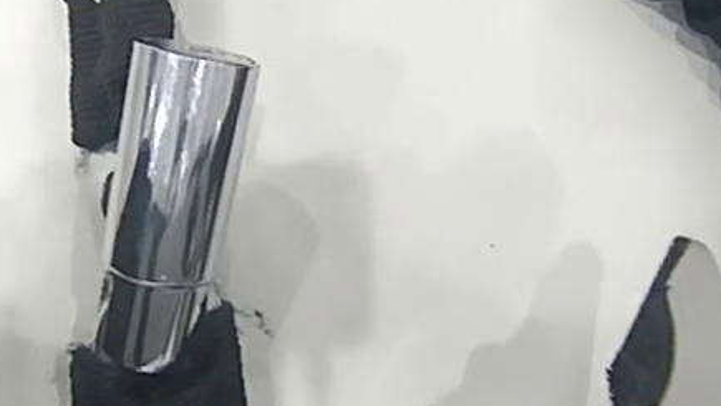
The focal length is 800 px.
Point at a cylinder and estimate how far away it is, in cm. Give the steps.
Pixel: (189, 101)
Edges: (136, 370), (197, 49)
Size in the image = √((197 - 136)² + (370 - 49)²) = 327 px
True size ≈ 4.7 cm
Distance from the camera = focal length · true size / size in the image = 800 · 4.7 / 327 = 11.5 cm
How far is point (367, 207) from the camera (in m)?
0.15
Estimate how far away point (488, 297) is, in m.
0.15
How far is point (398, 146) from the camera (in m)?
0.15
